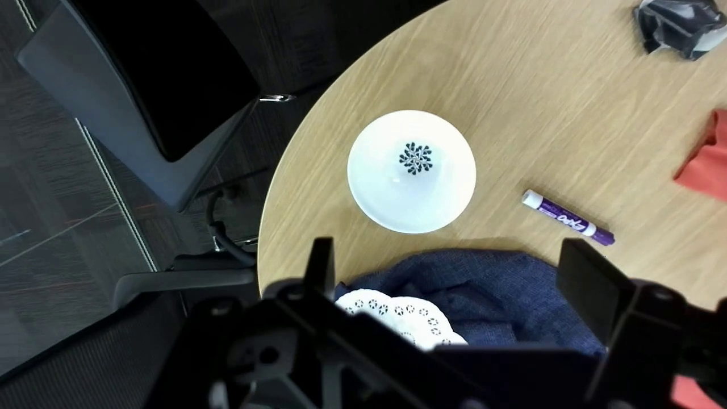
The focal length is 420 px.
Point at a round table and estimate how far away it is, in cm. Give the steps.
Position in the image: (545, 107)
Endpoints: (292, 138), (689, 154)
Size in pixels = sqrt((689 - 292)^2 + (154 - 138)^2) = 397 px
Real size ≈ 46.5 cm
Depth = focal length * real size / size in pixels = 420 * 46.5 / 397 = 49.2 cm
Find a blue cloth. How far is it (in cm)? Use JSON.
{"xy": [511, 289], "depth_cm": 56.8}
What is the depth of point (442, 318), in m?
0.512
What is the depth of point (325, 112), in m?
0.527
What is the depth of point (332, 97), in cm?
51.8
